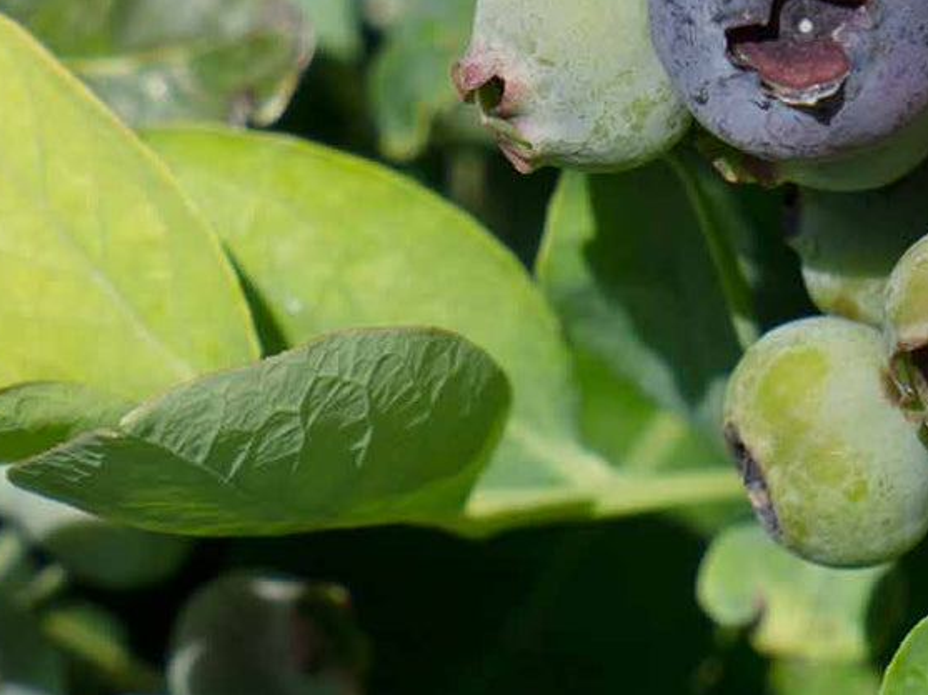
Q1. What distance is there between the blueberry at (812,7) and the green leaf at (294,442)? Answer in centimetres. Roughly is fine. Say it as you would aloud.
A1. four centimetres

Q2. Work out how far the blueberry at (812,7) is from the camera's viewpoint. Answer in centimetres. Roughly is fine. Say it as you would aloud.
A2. eighteen centimetres

